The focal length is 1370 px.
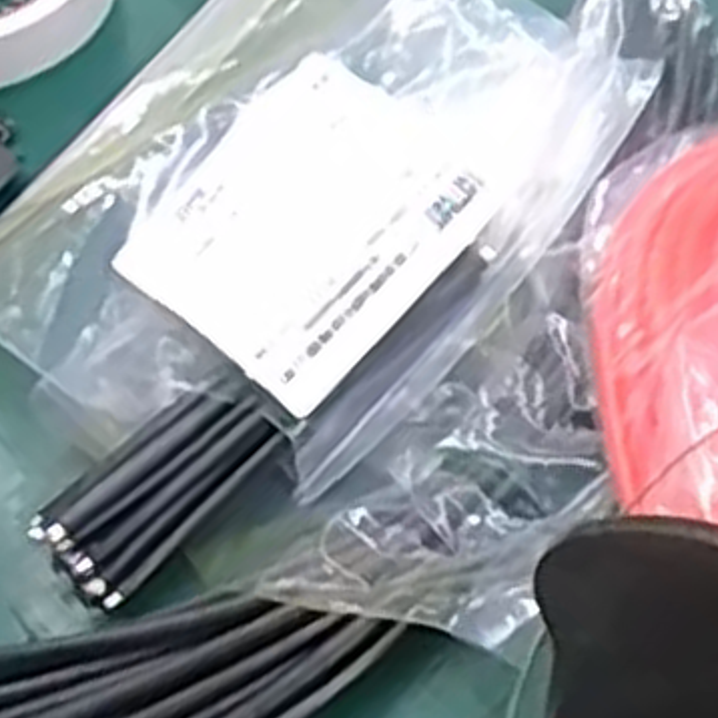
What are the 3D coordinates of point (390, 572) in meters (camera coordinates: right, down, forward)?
(0.007, 0.046, 0.309)

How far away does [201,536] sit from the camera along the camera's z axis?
332mm

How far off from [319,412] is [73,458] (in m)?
0.07

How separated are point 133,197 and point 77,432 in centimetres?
6.1

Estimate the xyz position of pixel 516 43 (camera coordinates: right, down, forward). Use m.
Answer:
(0.043, -0.086, 0.366)

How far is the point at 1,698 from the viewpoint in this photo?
1.016 feet

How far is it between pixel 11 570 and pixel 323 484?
7.8cm

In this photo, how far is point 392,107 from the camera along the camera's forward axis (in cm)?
35.6

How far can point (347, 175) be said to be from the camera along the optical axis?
339 millimetres

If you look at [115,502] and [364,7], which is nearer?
[115,502]

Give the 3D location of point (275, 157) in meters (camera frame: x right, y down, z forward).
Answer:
(-0.021, -0.052, 0.351)

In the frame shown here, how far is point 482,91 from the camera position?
1.184 feet

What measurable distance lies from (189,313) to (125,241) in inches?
1.27

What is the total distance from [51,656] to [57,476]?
5.0cm

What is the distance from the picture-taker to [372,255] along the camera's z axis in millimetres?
331

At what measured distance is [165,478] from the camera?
33.0 cm

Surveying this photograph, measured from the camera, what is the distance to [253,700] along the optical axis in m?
0.30

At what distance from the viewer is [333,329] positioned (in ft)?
1.07

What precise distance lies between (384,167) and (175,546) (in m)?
0.10

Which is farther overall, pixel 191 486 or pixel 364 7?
pixel 364 7
